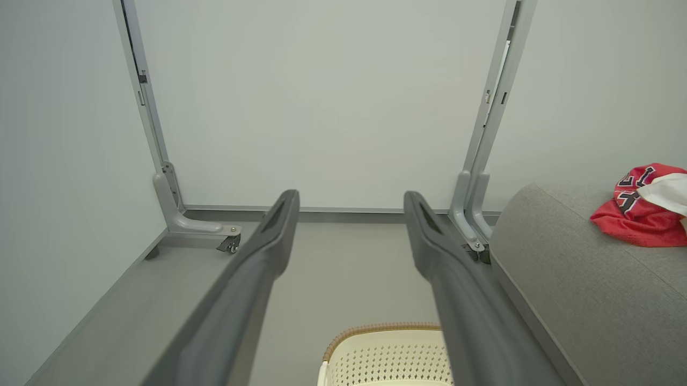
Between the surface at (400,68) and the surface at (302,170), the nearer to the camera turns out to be the surface at (400,68).
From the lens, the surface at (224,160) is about 0.818 metres away.
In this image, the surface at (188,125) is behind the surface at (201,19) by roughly 0.119 metres.
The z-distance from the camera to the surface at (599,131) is 0.840 metres.
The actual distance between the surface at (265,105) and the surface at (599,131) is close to 1.085 metres.
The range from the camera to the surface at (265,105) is 0.750 metres.
